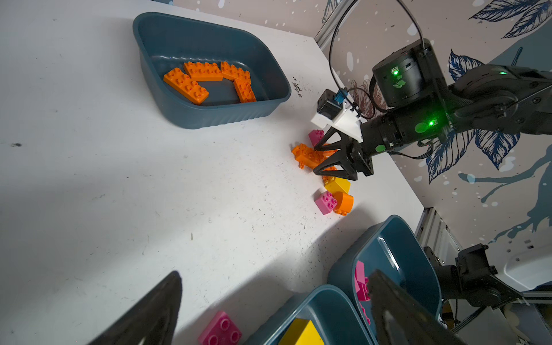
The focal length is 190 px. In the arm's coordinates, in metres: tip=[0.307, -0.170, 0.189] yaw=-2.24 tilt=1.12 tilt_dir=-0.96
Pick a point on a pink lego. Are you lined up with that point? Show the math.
Pink lego: pixel (221, 332)
Going straight down, the gripper lands at: (194, 294)
Error right in the image: about 0.030 m
Error up in the image: about -0.032 m
Image right, in the arm's axes = (cos(yaw), sin(yaw)) = (cos(-2.24), sin(-2.24)) = (-0.620, -0.784)
Image up, in the arm's axes = (-sin(yaw), cos(yaw)) = (0.784, -0.620)
Move = error right * image right + error up * image up = 0.030 * (-0.620, -0.784) + (-0.032) * (0.784, -0.620) = (-0.044, -0.004) m
Target = tip + move = (0.307, -0.170) + (-0.044, -0.004) = (0.263, -0.174) m
Distance to move = sqrt((-0.044)^2 + (-0.004)^2) = 0.044 m
Lined up (within 0.02 m)? 0.044 >= 0.02, so no
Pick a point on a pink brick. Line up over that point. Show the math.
Pink brick: pixel (315, 135)
Going straight down, the gripper lands at: (194, 294)
Error right in the image: about 0.203 m
Error up in the image: about 0.293 m
Image right, in the arm's axes = (cos(yaw), sin(yaw)) = (cos(-2.24), sin(-2.24)) = (-0.620, -0.784)
Image up, in the arm's axes = (-sin(yaw), cos(yaw)) = (0.784, -0.620)
Move = error right * image right + error up * image up = 0.203 * (-0.620, -0.784) + 0.293 * (0.784, -0.620) = (0.104, -0.341) m
Target = tip + move = (0.307, -0.170) + (0.104, -0.341) = (0.411, -0.511) m
Distance to move = sqrt(0.104^2 + (-0.341)^2) = 0.357 m
Lined up before the move (within 0.02 m)? 0.357 >= 0.02, so no
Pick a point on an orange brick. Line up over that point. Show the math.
Orange brick: pixel (175, 78)
Going straight down, the gripper lands at: (194, 294)
Error right in the image: about -0.091 m
Error up in the image: about 0.278 m
Image right, in the arm's axes = (cos(yaw), sin(yaw)) = (cos(-2.24), sin(-2.24)) = (-0.620, -0.784)
Image up, in the arm's axes = (-sin(yaw), cos(yaw)) = (0.784, -0.620)
Move = error right * image right + error up * image up = -0.091 * (-0.620, -0.784) + 0.278 * (0.784, -0.620) = (0.274, -0.101) m
Target = tip + move = (0.307, -0.170) + (0.274, -0.101) = (0.581, -0.271) m
Distance to move = sqrt(0.274^2 + (-0.101)^2) = 0.292 m
Lined up before the move (within 0.02 m)? 0.292 >= 0.02, so no
